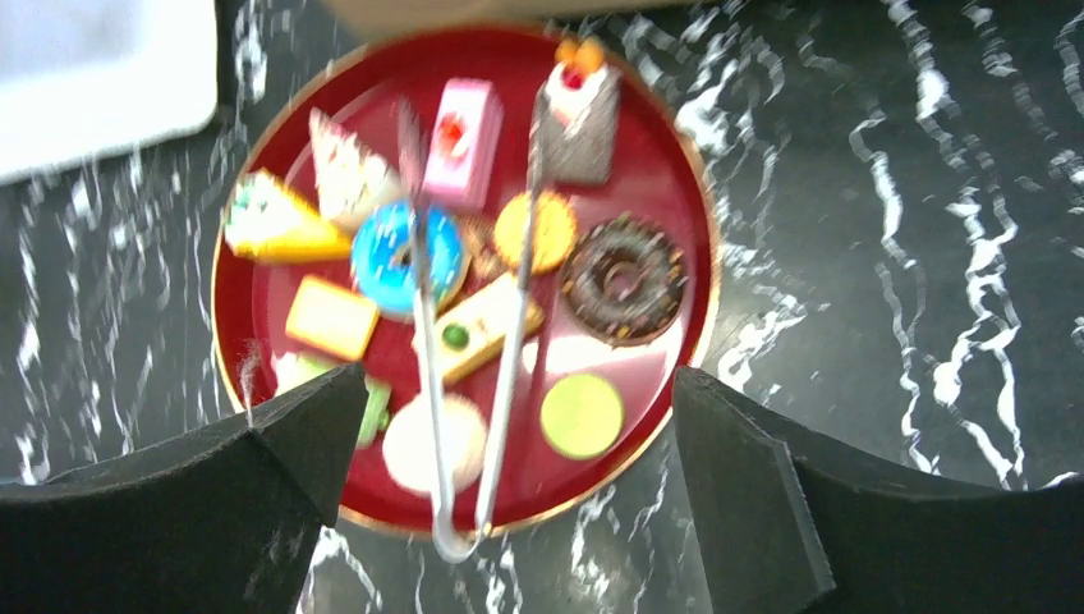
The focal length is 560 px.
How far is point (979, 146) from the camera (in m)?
0.301
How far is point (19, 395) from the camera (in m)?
0.385
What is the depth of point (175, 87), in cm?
39.3
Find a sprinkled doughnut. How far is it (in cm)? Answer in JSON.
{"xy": [623, 271], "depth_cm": 29.6}
